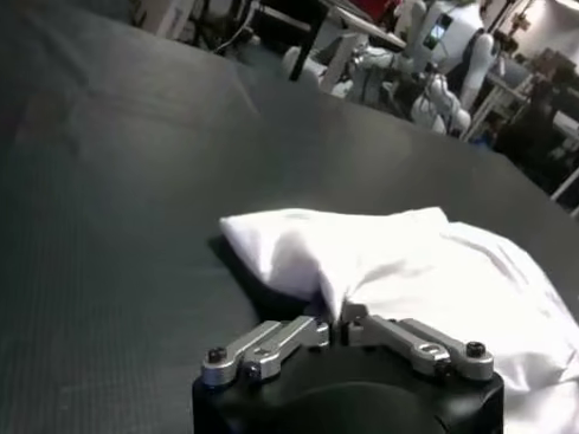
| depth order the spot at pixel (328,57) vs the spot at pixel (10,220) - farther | The spot at pixel (328,57) |
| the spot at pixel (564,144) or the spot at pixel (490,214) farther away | The spot at pixel (564,144) |
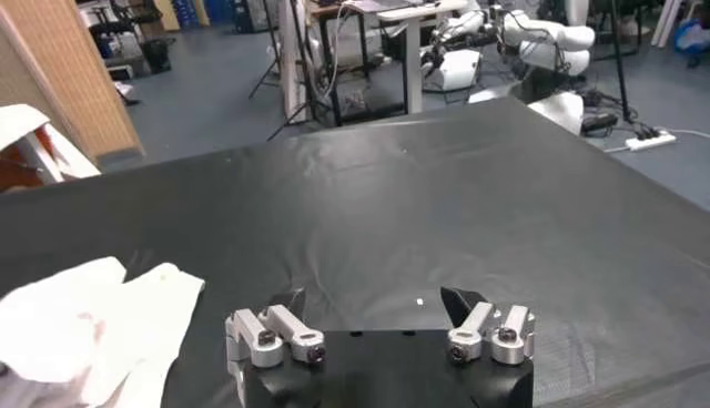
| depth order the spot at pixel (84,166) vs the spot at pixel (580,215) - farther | The spot at pixel (84,166) |
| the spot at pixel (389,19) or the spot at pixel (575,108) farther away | The spot at pixel (575,108) |
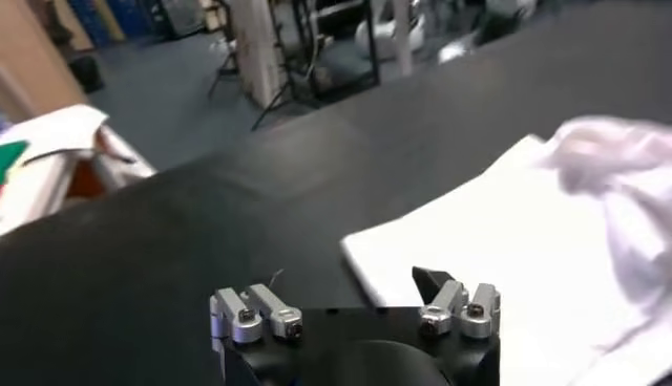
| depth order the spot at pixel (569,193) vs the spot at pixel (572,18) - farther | The spot at pixel (572,18) |
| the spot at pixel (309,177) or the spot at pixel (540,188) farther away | The spot at pixel (309,177) |
